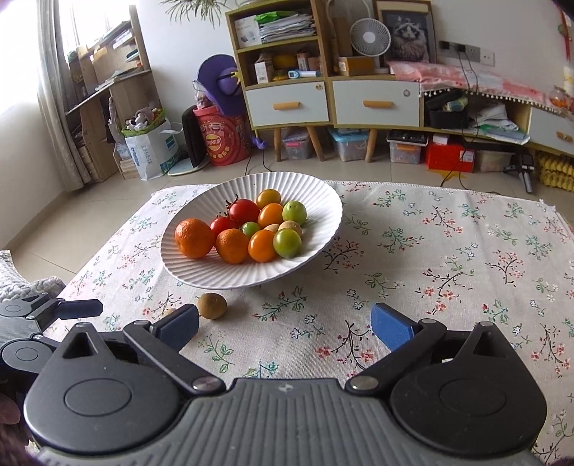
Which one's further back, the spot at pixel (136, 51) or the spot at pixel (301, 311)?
The spot at pixel (136, 51) is the farther one.
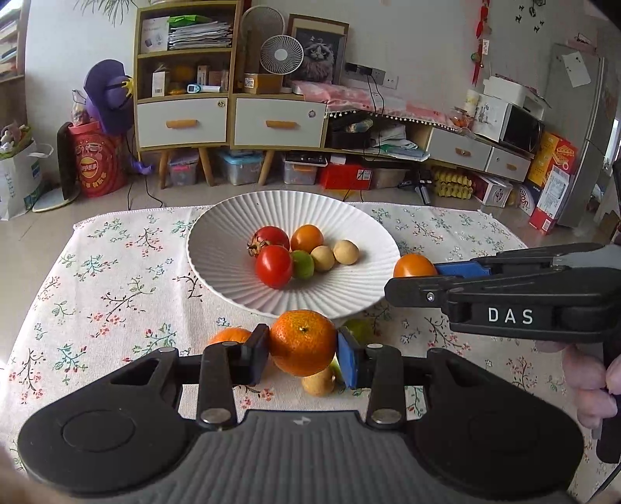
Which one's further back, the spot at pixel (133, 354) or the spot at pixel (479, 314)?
The spot at pixel (133, 354) is the farther one.
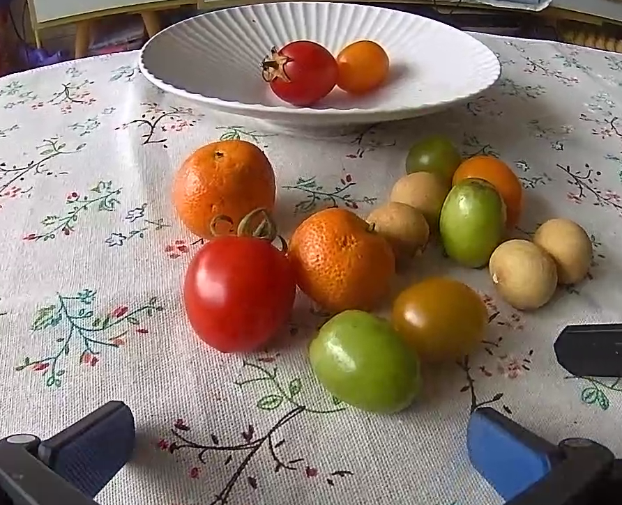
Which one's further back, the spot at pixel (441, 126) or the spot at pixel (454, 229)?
The spot at pixel (441, 126) is the farther one.
